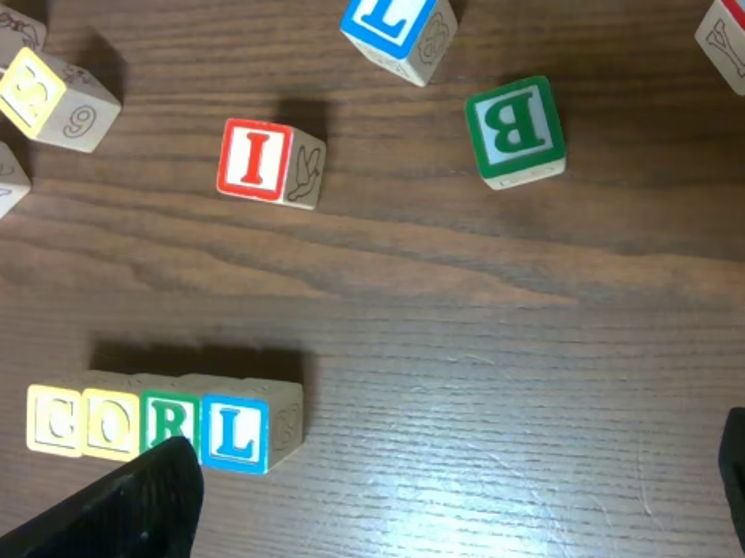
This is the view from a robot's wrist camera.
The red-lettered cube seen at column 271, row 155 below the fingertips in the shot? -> Nope
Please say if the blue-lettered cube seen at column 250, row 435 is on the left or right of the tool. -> Left
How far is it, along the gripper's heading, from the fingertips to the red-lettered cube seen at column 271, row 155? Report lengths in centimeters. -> ~12.8 cm
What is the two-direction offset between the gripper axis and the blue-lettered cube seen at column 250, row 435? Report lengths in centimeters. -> Left: 7.8 cm and down: 7.0 cm
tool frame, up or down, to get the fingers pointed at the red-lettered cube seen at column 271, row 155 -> Up
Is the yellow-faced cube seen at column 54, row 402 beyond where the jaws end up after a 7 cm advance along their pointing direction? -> Yep
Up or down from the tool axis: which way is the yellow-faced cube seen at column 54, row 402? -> Down
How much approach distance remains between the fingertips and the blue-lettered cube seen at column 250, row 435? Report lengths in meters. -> ~0.088 m
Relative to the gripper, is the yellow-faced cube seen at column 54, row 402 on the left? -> Yep
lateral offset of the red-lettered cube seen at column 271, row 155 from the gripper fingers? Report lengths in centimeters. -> Left: 6.7 cm
